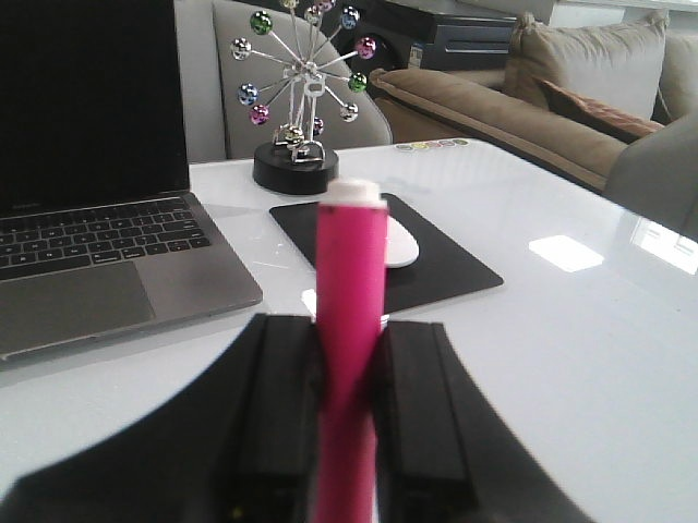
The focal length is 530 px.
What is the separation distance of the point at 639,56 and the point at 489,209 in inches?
55.89

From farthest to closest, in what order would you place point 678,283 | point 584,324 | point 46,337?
point 678,283, point 584,324, point 46,337

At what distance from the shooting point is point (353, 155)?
2.528 ft

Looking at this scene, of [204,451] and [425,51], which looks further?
[425,51]

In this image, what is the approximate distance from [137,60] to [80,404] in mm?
332

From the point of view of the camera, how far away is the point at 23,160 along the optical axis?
1.631ft

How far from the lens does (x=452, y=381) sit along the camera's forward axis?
0.092 meters

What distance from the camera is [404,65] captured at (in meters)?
1.906

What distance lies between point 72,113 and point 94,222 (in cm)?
10.4

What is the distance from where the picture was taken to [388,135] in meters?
0.861

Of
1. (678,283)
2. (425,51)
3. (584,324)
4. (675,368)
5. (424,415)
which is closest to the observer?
(424,415)

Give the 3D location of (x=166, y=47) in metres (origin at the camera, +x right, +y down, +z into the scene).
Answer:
(-0.179, -0.185, 0.525)

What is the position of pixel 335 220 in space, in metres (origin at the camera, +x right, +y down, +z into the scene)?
(-0.003, -0.003, 0.103)

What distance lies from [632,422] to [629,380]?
0.148ft

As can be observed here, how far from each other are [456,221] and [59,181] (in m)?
0.416

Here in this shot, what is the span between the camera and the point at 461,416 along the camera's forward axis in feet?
0.274

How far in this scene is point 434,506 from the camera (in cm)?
7.2

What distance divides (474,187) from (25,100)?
0.514 meters

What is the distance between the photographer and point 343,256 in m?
0.104

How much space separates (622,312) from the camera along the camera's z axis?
0.490m

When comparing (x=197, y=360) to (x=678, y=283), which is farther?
(x=678, y=283)

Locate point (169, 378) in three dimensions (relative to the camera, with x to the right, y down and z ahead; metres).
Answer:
(-0.120, 0.095, 0.359)
